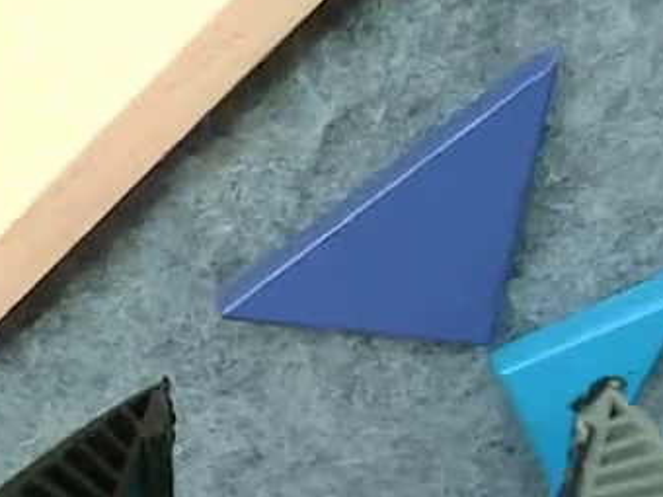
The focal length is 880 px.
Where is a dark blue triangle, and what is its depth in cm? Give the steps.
Pixel: (410, 256)
Opposite edges: (380, 172), (496, 326)
Span in the image = √((496 − 380)² + (326 − 172)²) = 193 px
Physical span ≈ 3.2 cm
Depth = focal length × physical span / span in the image = 880 × 3.2 / 193 = 14.6 cm
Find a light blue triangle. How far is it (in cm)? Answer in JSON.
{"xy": [548, 367], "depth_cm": 14.7}
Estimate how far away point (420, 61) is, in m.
0.139
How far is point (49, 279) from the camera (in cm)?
15.5
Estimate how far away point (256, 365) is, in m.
0.159
